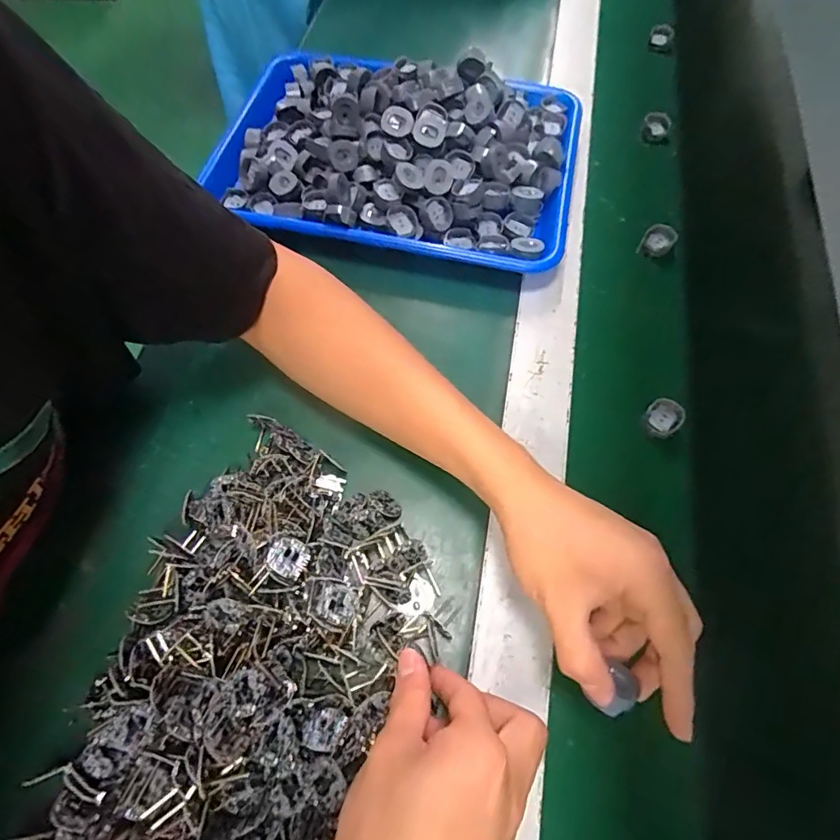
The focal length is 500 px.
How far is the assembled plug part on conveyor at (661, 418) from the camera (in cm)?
38.7
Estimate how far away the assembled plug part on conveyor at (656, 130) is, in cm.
54.1
